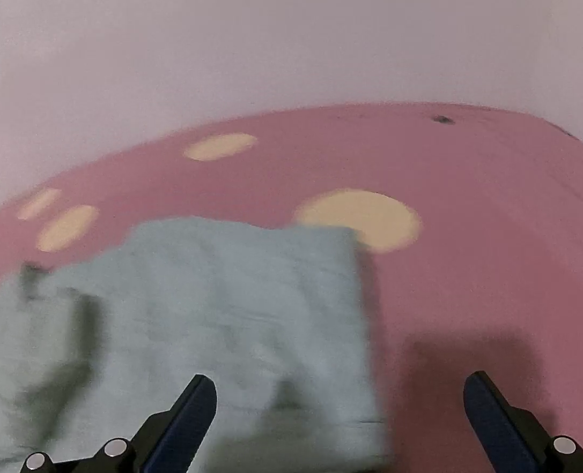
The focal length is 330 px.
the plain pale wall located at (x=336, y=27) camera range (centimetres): 55
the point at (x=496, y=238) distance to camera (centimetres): 27
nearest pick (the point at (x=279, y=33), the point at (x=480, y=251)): point at (x=480, y=251)
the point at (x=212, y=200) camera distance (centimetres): 37
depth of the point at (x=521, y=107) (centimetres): 63
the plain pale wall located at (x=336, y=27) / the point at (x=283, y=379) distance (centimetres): 63
